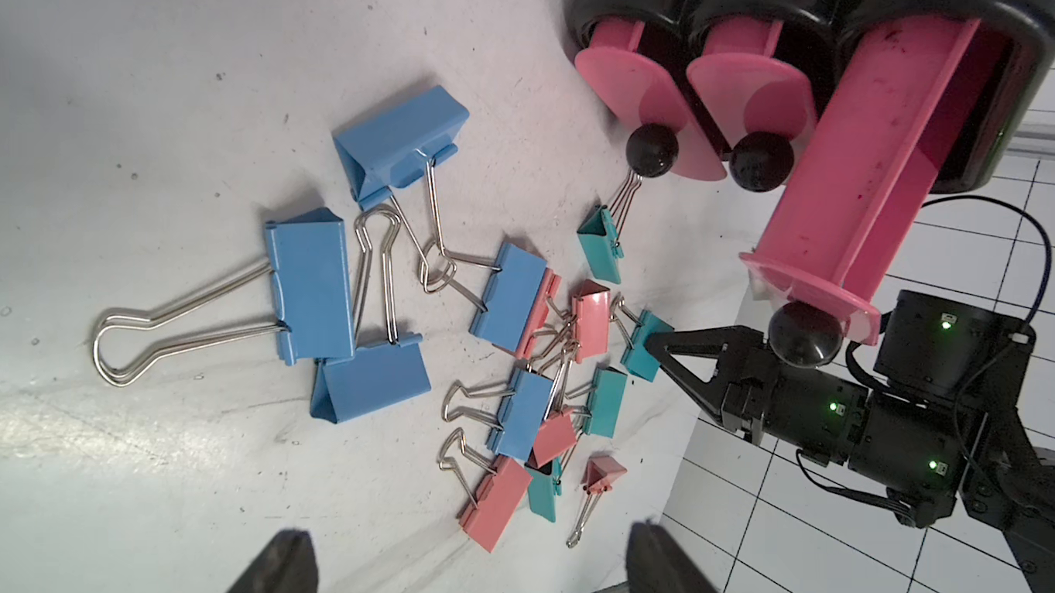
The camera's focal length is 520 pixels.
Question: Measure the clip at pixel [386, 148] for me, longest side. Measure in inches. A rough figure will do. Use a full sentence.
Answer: The maximum extent of the clip at pixel [386, 148] is roughly 2in.

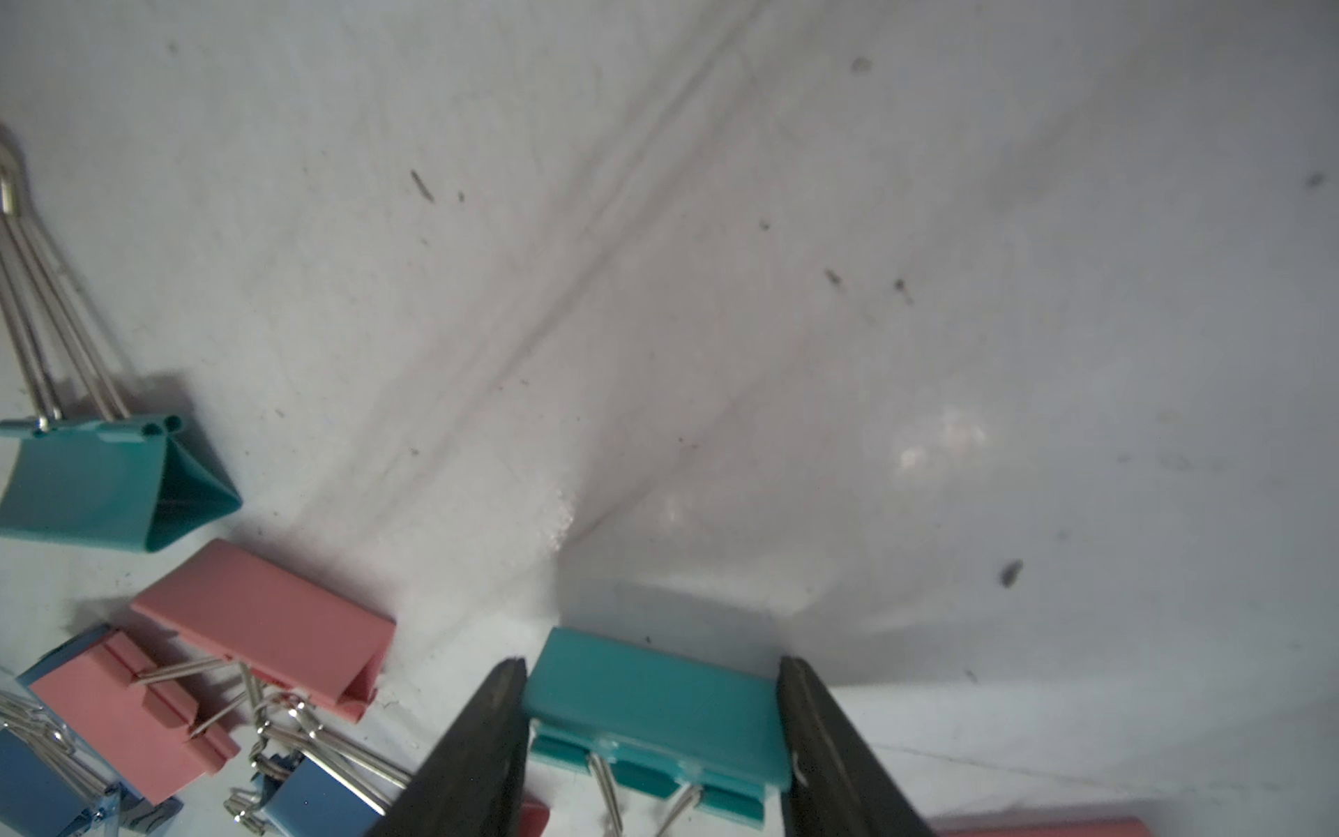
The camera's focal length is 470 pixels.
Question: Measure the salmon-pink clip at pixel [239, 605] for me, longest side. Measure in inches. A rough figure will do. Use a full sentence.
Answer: The maximum extent of the salmon-pink clip at pixel [239, 605] is roughly 2in.

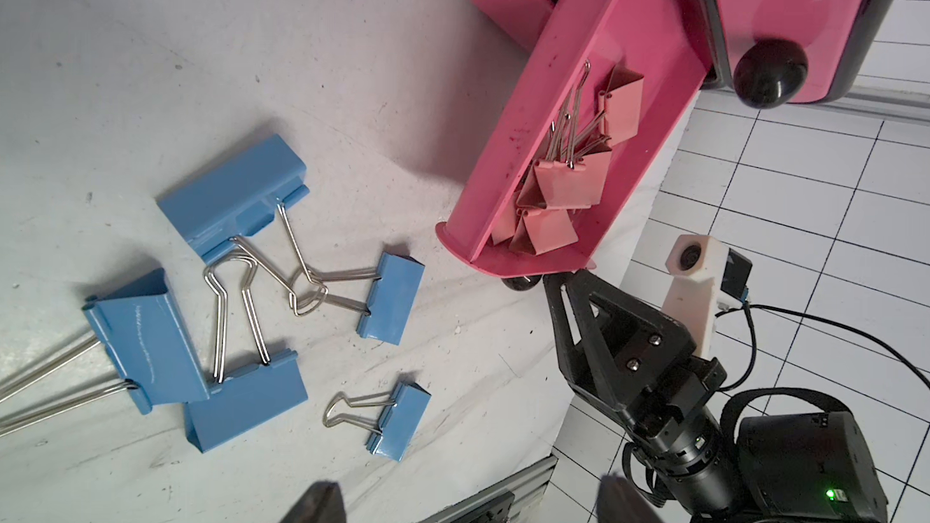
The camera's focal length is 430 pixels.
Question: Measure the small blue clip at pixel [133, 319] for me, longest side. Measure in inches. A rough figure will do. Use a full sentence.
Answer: The maximum extent of the small blue clip at pixel [133, 319] is roughly 2in.

